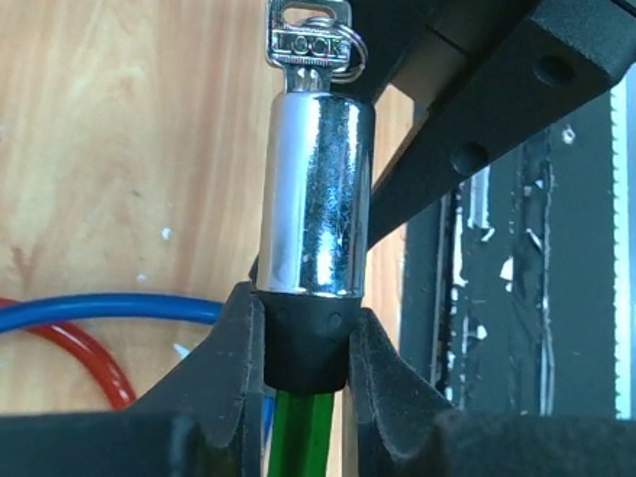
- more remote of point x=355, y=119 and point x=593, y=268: point x=593, y=268
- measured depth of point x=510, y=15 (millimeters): 130
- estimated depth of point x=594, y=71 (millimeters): 112
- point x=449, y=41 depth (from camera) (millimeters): 153
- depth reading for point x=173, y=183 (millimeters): 337
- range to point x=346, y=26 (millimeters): 132
